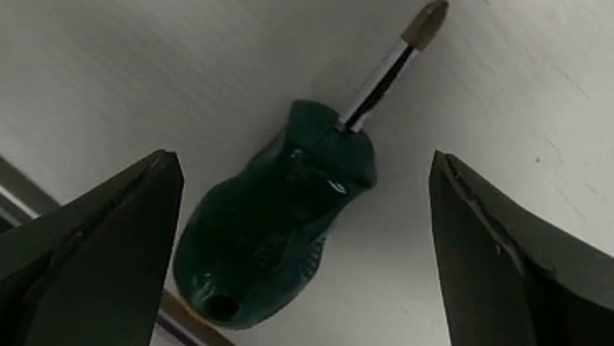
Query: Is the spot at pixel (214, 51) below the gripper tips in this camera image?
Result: no
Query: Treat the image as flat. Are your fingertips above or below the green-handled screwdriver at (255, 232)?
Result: above
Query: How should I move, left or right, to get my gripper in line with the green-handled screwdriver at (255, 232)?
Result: left
